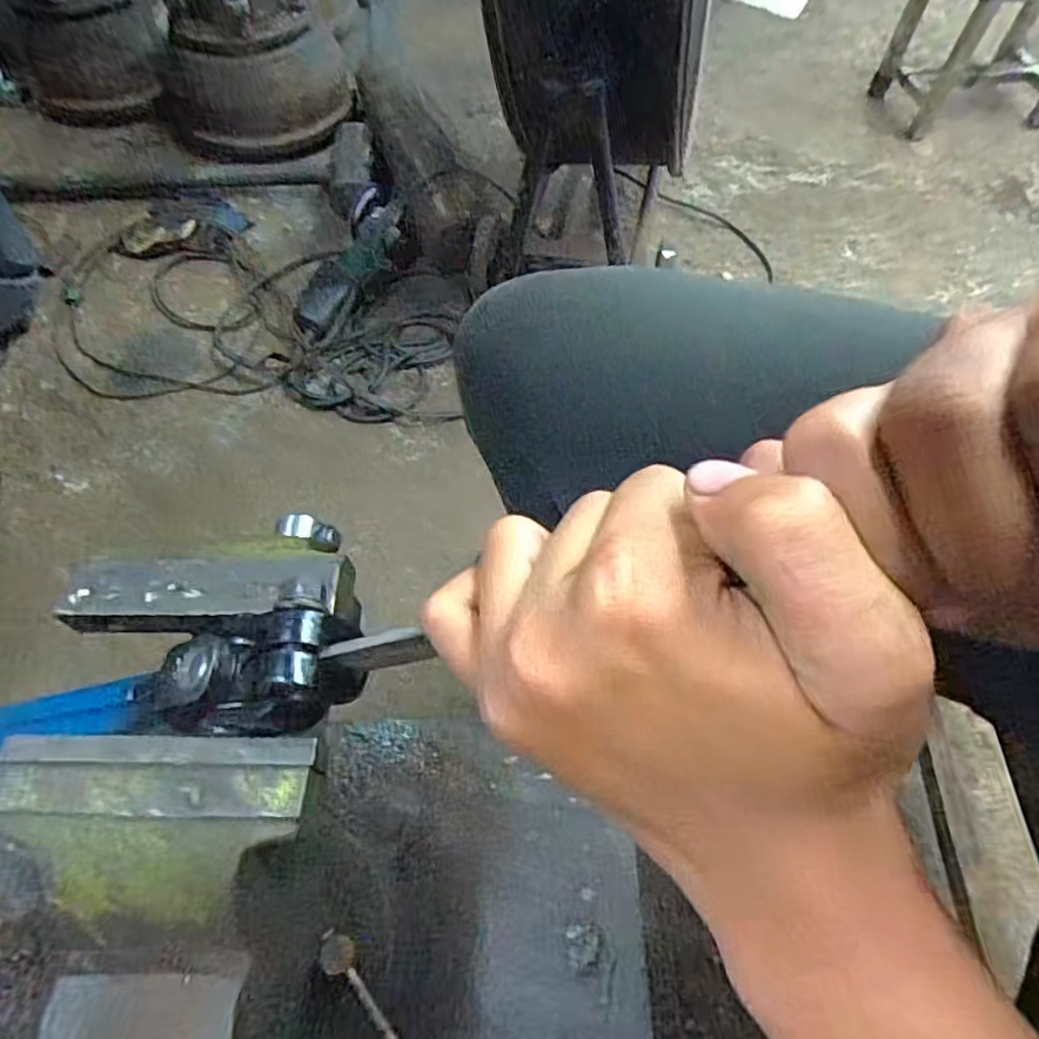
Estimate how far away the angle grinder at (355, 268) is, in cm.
102.8
